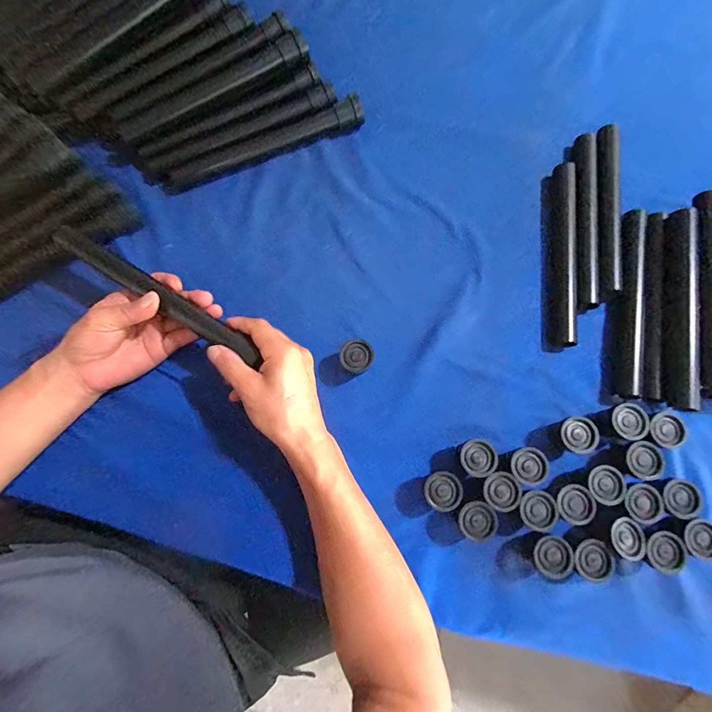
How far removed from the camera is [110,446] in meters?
0.396

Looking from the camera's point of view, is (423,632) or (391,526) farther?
(391,526)

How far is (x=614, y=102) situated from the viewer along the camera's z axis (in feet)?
1.655

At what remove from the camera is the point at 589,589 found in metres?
0.353

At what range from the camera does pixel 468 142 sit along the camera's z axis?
0.484 m

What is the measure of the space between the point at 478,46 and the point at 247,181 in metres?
0.381

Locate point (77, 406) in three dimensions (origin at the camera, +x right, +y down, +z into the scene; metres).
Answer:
(-0.281, 0.051, 0.369)

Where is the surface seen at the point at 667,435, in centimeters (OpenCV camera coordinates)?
(30.5, 7.7, 35.9)

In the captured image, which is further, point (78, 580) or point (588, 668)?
point (588, 668)

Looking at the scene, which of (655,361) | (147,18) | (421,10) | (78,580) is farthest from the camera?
(421,10)

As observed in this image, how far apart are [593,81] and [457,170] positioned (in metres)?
0.244

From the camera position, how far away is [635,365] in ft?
1.262

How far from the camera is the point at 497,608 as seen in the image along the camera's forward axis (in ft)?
1.146

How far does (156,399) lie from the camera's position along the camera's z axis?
0.409 metres

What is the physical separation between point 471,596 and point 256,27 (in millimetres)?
680

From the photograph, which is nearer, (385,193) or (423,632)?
(423,632)

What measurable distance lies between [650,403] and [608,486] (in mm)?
99

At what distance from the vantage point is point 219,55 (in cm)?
44.7

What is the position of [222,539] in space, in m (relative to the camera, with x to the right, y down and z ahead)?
(-0.144, 0.198, 0.396)

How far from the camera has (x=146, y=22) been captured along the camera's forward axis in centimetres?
43.3

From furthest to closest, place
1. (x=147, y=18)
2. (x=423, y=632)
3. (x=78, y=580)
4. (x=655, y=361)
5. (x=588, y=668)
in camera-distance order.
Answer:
(x=588, y=668) → (x=147, y=18) → (x=655, y=361) → (x=78, y=580) → (x=423, y=632)

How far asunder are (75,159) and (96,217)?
0.074 m

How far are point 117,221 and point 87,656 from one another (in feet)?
1.374
